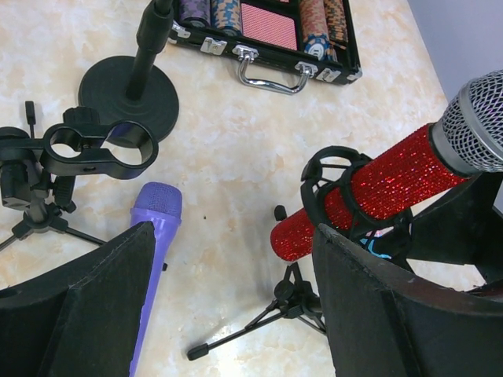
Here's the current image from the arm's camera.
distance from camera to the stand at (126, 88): 37 cm
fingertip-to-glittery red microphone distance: 14 cm
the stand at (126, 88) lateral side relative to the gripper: Left
